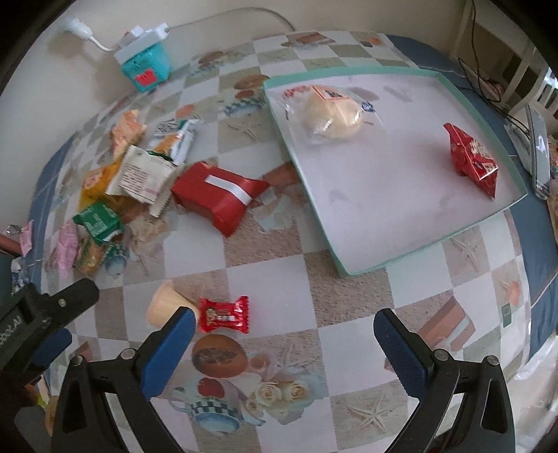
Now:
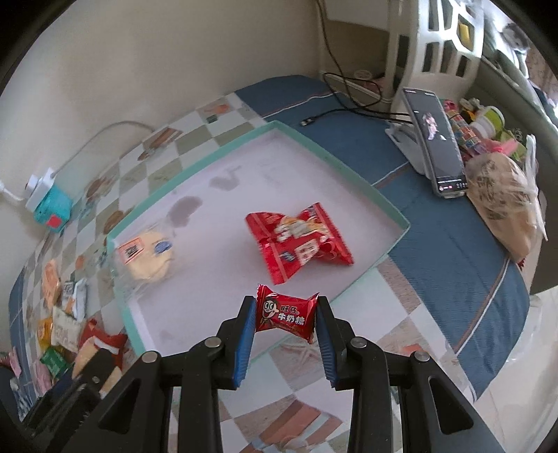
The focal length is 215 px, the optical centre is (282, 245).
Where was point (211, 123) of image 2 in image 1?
[366, 47]
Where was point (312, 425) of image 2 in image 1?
[457, 328]
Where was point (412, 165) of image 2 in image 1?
[520, 160]
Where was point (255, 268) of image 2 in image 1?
[435, 167]
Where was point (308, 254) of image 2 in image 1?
[490, 170]
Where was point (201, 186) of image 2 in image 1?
[375, 86]
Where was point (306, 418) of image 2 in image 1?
[455, 319]
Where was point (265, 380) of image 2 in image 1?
[435, 268]
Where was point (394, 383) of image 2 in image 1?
on the gripper
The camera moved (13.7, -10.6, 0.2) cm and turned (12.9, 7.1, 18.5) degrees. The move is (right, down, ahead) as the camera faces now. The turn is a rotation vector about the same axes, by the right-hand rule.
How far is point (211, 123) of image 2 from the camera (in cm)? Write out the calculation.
Same point in image 1: (366, 47)
Lens distortion: too large to triangulate
Estimated depth ≈ 33.2 cm
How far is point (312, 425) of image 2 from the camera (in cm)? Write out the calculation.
Same point in image 1: (457, 328)
Lens distortion: too large to triangulate
Estimated depth ≈ 14.0 cm
